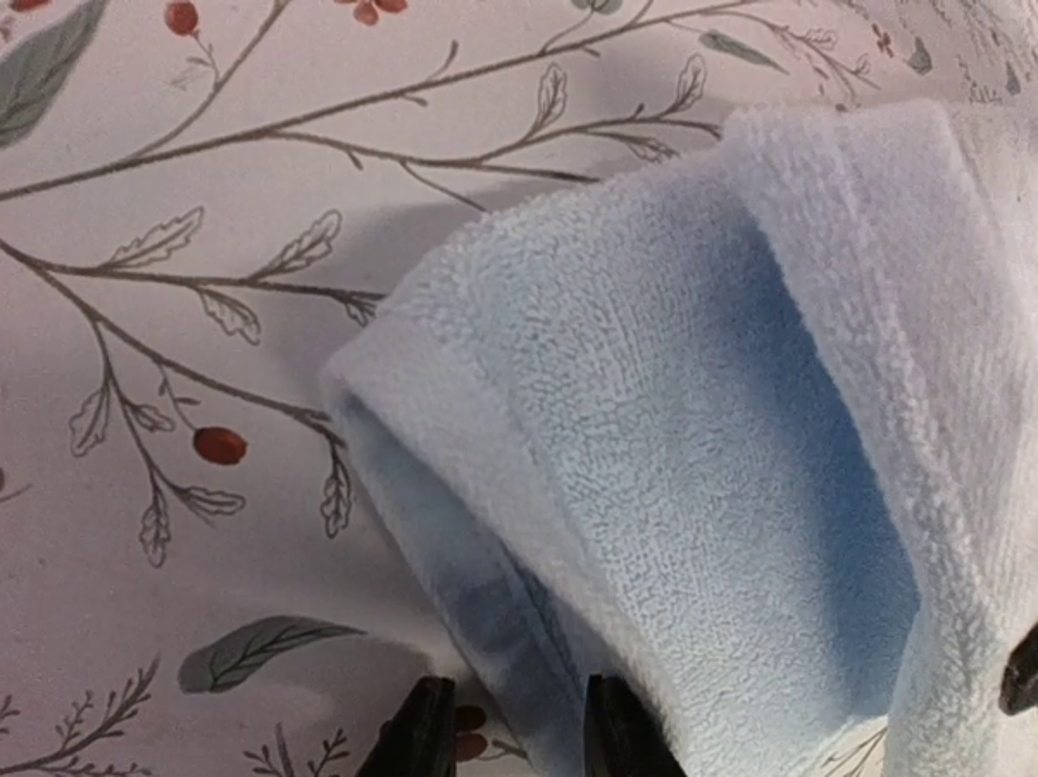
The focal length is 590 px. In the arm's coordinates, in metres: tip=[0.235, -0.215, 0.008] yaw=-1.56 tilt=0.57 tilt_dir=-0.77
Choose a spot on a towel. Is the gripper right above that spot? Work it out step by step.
Towel: pixel (709, 429)
Where the gripper would land: (513, 695)
Error right in the image ≈ 0.032 m
Error up in the image ≈ 0.048 m
Image right, in the arm's axes = (cos(yaw), sin(yaw)) = (cos(-1.56), sin(-1.56)) = (0.011, -1.000)
Image up, in the arm's axes = (-sin(yaw), cos(yaw)) = (1.000, 0.011)
Move = error right · image right + error up · image up = 0.032 · (0.011, -1.000) + 0.048 · (1.000, 0.011) = (0.048, -0.031) m
New position = tip + move = (0.235, -0.215) + (0.048, -0.031) = (0.283, -0.246) m
Length of the move = √(0.048² + (-0.031)²) = 0.057 m
Lined up (within 0.02 m)? 0.057 ≥ 0.02, so no
